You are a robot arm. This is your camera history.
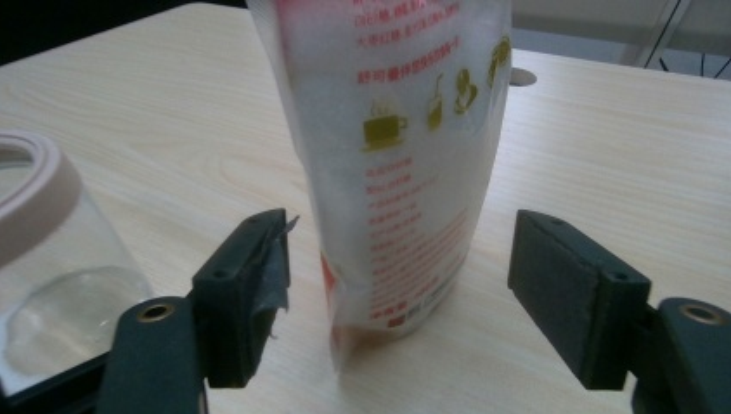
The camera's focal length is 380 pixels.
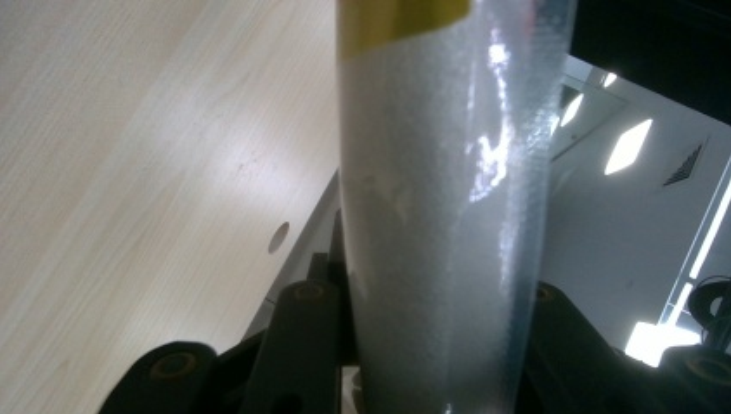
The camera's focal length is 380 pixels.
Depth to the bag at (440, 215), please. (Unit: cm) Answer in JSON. {"estimate_cm": 5.8}
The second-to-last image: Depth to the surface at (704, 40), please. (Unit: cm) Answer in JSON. {"estimate_cm": 105.4}
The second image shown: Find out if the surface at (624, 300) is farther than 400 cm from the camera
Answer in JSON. {"estimate": false}
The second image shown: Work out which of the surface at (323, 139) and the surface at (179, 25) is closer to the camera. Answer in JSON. {"estimate": "surface at (179, 25)"}
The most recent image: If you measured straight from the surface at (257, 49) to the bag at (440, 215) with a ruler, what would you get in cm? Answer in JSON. {"estimate_cm": 25.9}
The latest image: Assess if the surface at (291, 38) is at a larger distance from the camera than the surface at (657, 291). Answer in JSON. {"estimate": false}
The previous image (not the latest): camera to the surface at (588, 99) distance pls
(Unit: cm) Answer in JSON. {"estimate_cm": 35.9}
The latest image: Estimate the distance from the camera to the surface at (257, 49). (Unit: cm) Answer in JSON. {"estimate_cm": 27.1}
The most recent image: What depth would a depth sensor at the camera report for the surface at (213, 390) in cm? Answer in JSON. {"estimate_cm": 6.2}
